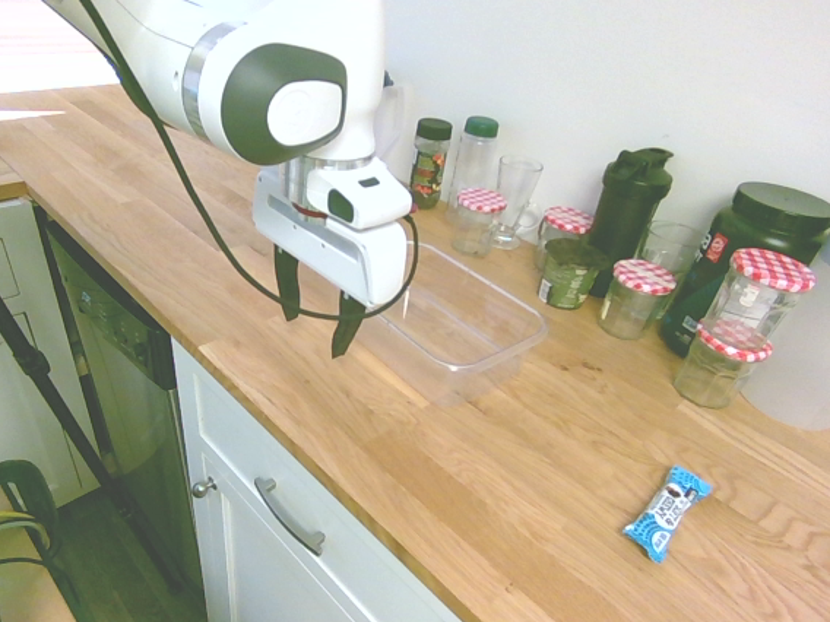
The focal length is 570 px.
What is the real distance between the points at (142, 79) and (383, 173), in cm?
21.3
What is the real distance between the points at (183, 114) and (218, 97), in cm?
5.2
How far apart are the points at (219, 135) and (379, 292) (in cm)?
19.2
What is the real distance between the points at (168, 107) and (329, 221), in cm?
15.9
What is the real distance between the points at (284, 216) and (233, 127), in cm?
18.9
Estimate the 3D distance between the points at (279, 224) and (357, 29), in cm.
21.4
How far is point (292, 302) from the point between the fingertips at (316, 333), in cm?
4.6
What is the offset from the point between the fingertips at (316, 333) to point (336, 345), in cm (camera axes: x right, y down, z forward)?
2.5, 1.4, -4.1
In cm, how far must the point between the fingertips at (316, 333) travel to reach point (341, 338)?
6.1
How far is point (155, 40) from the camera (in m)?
0.426
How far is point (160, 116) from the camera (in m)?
0.462
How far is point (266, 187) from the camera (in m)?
0.590
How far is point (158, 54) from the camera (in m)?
0.425
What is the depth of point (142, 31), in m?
0.425
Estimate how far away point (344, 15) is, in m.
0.424
